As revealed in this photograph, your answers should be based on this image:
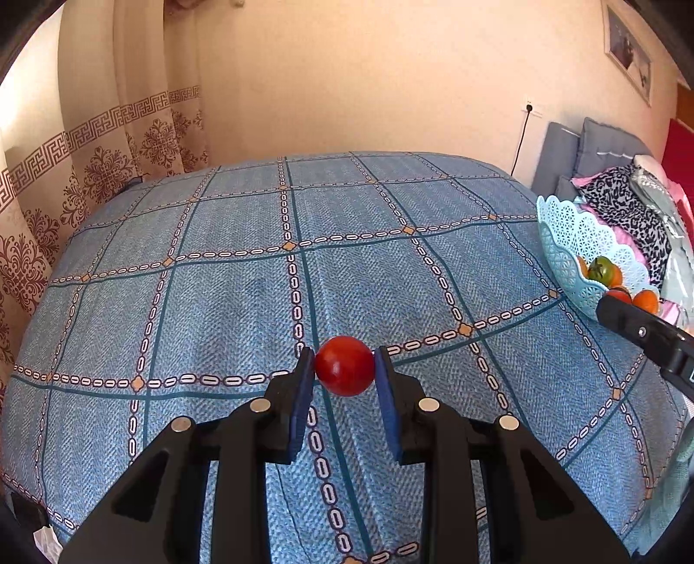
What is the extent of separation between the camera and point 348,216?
0.941ft

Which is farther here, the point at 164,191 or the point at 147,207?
the point at 164,191

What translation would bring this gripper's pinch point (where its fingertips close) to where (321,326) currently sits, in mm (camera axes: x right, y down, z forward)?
(-16, -6, 60)

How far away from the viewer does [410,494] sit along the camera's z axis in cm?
11.2

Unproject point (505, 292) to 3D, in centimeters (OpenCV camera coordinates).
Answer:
(15.1, 0.5, 21.8)

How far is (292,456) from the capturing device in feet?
0.210

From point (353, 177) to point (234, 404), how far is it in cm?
33.7

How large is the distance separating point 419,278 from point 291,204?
0.570 ft

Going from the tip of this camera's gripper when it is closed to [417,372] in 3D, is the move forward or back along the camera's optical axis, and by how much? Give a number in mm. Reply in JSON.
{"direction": "forward", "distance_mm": 38}

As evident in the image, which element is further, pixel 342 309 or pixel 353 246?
pixel 353 246

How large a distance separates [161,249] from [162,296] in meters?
0.076

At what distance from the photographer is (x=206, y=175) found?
385mm

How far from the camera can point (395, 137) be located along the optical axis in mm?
1000

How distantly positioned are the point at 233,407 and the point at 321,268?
0.451 feet

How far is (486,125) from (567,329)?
4.026ft

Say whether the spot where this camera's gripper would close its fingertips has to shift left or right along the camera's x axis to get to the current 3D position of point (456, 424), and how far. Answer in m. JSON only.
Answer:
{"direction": "right", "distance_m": 0.033}

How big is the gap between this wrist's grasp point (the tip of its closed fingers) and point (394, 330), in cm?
7.2

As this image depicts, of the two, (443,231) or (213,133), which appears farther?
(213,133)

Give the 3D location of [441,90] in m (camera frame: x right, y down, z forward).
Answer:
(0.411, -0.834, 0.851)

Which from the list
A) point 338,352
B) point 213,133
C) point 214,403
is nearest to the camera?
point 338,352

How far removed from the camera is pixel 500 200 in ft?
1.095

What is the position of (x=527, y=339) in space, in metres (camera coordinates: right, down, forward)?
(0.153, 0.045, 0.183)

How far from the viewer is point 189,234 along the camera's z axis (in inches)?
9.91

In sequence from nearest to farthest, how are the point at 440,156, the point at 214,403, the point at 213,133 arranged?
the point at 214,403, the point at 440,156, the point at 213,133

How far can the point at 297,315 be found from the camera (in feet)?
0.647

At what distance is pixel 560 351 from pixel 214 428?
0.251 metres

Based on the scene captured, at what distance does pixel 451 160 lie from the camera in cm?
45.7
